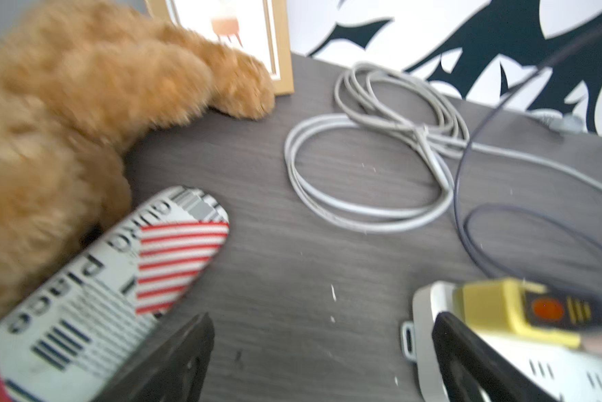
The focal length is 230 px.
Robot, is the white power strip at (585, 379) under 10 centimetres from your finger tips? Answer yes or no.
No.

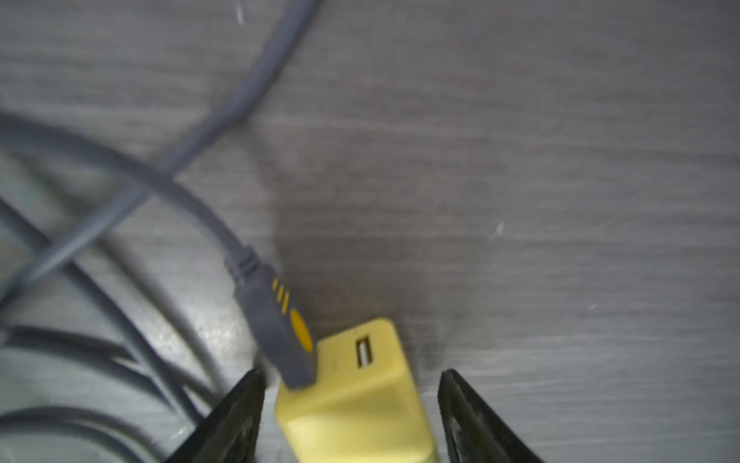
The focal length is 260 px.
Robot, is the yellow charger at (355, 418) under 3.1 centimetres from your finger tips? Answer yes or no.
Yes.

